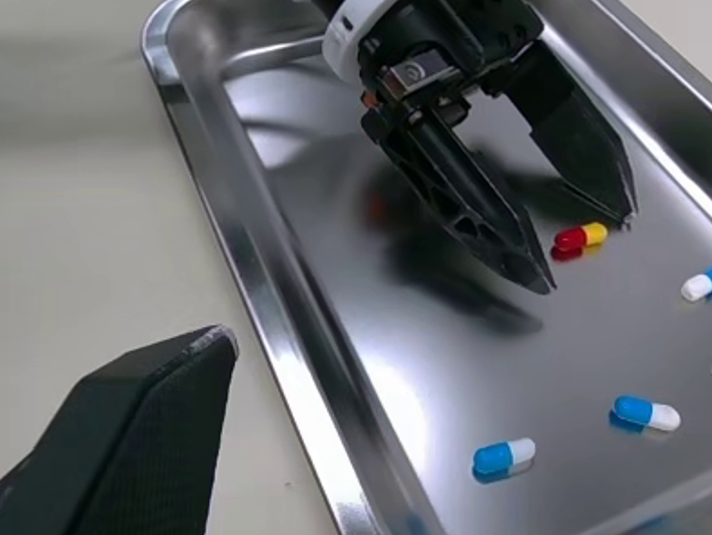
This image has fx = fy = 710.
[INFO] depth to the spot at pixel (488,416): 215 mm
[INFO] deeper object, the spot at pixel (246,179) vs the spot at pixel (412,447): the spot at pixel (246,179)
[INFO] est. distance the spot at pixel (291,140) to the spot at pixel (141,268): 81 mm
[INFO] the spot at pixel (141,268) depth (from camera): 259 mm
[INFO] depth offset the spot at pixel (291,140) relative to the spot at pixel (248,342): 59 mm
